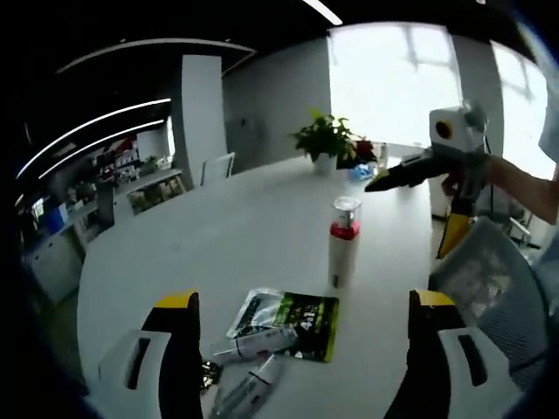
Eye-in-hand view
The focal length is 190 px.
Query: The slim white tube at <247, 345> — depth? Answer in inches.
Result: Looks like 7.6 in.
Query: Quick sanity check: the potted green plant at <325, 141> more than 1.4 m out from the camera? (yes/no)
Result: No.
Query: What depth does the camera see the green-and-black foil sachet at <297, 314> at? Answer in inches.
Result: Close to 10.4 in.
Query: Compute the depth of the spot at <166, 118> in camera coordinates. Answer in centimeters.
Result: The depth is 363.8 cm.
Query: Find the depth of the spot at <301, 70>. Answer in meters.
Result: About 1.972 m from the camera.
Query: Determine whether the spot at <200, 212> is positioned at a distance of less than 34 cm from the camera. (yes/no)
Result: No.
